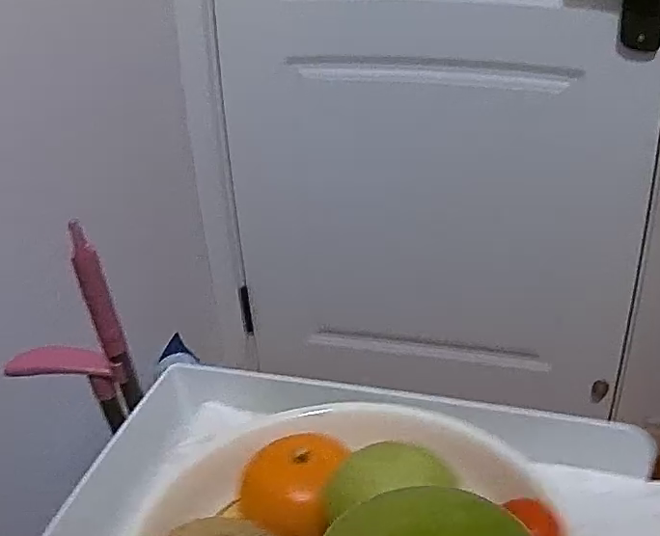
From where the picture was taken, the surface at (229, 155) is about 4.4 feet away.
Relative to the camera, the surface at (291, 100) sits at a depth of 4.2 feet.
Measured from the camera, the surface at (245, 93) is 4.2 feet away.
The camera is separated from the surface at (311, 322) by 4.9 feet.
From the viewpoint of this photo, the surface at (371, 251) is 4.5 feet away.
